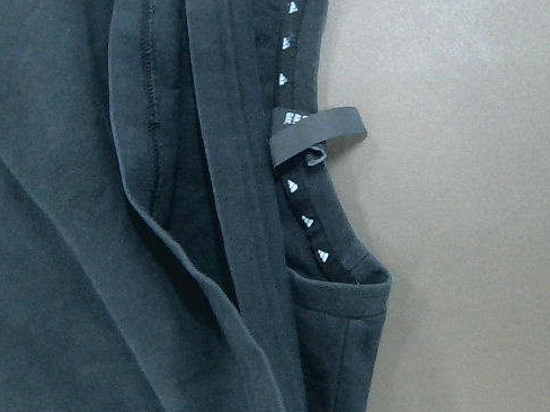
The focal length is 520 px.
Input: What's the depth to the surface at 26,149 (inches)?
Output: I'd estimate 10.3 inches.
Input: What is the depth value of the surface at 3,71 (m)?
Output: Around 0.280 metres.
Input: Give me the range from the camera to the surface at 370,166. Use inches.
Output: Maybe 10.4 inches.
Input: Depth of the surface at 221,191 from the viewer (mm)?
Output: That's 246 millimetres.
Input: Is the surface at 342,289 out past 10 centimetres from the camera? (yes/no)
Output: Yes
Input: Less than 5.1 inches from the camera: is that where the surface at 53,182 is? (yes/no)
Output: No
